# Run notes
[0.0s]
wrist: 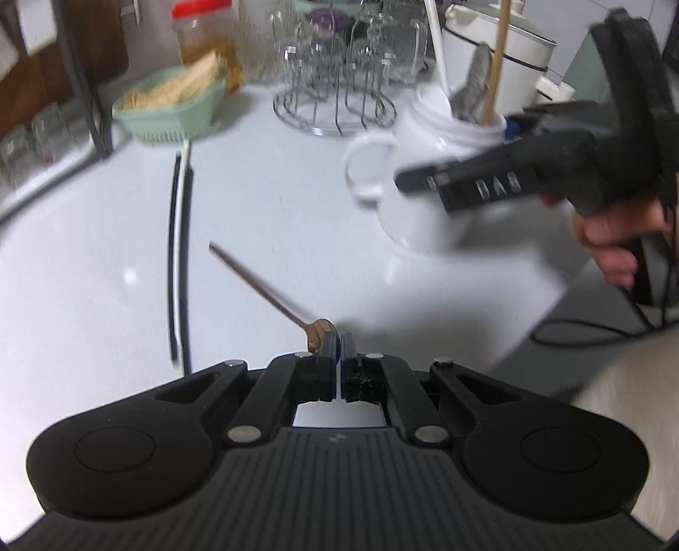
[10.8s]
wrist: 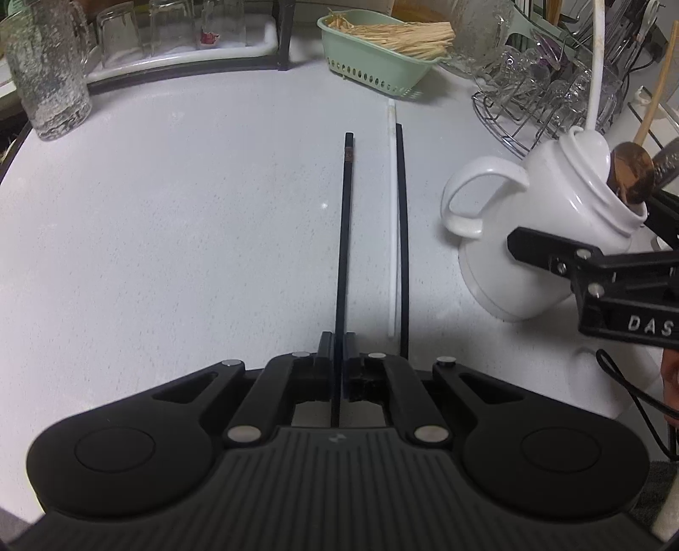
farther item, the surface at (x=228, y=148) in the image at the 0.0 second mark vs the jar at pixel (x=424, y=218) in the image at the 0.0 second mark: the surface at (x=228, y=148) in the image at the 0.0 second mark
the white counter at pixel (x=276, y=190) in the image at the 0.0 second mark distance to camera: 30 cm
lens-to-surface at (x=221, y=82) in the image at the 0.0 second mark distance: 32 cm
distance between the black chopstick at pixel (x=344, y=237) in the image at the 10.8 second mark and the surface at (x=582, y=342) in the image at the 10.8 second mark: 23 cm
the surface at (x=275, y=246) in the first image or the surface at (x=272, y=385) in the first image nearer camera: the surface at (x=272, y=385) in the first image
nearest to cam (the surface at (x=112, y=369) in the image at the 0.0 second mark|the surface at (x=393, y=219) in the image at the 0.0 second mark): the surface at (x=112, y=369) in the image at the 0.0 second mark
